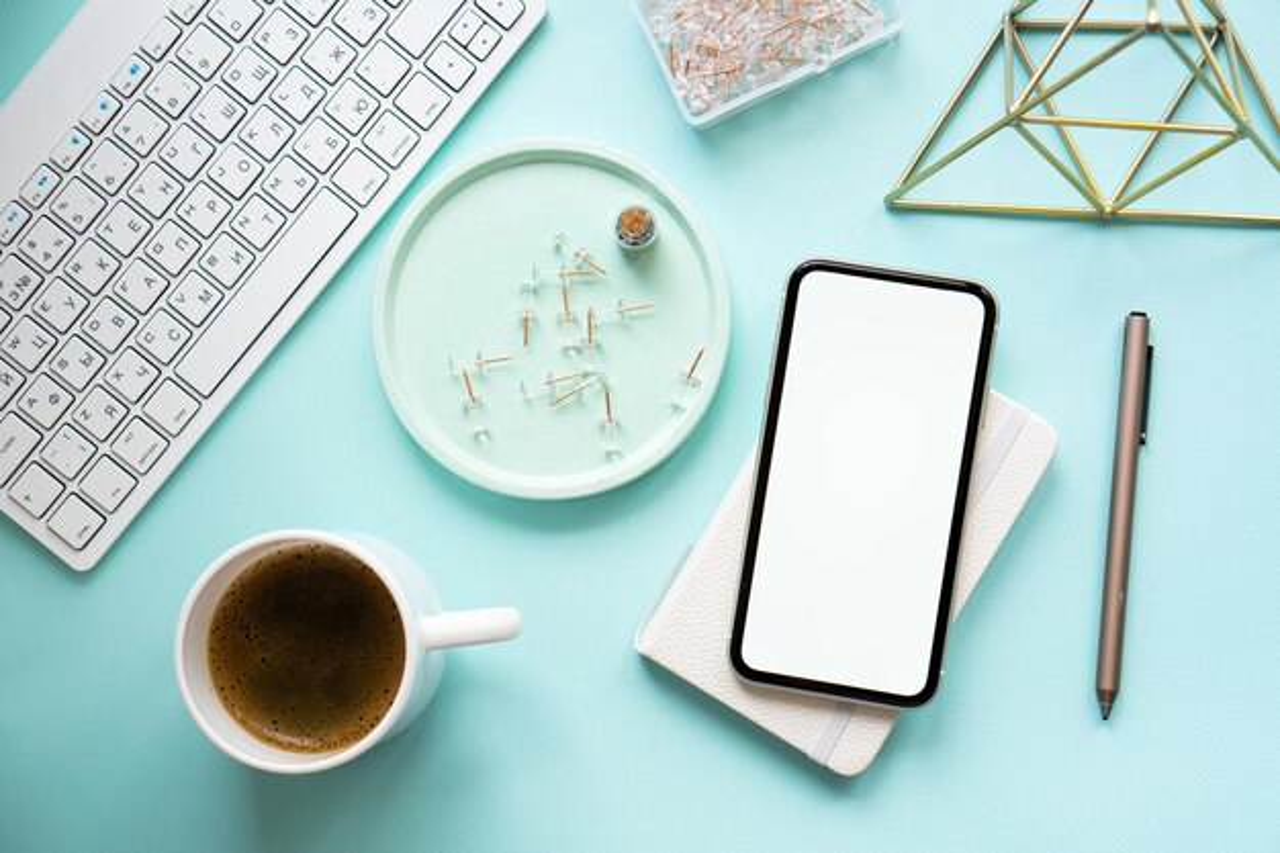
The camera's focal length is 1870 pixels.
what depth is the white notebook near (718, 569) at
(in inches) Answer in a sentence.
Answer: The camera is 26.1 in from the white notebook near (718, 569).
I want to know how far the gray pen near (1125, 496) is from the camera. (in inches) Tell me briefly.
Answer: 26.4 in.
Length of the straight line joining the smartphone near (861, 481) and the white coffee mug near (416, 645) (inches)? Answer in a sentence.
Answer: The distance is about 6.6 in.
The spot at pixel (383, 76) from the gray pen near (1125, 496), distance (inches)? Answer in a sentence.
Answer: I get 12.0 in.
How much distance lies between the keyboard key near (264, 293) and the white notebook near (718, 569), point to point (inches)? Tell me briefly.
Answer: Around 7.5 in.
